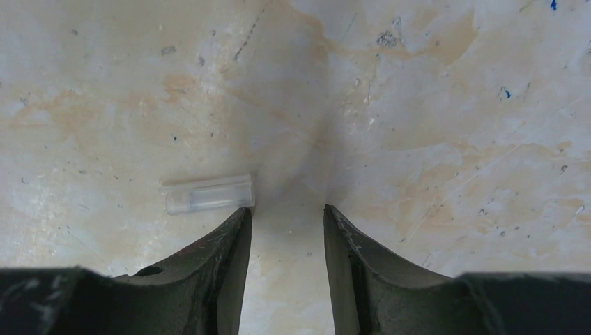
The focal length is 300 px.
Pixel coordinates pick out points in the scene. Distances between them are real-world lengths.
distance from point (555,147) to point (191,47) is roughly 16.9 cm
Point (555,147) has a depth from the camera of 14.0 cm.
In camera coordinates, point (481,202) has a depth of 15.2 cm.
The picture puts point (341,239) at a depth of 9.9 cm.
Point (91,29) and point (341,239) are 12.1 cm apart.
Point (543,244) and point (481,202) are 5.2 cm apart.
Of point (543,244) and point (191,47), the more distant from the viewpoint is point (543,244).
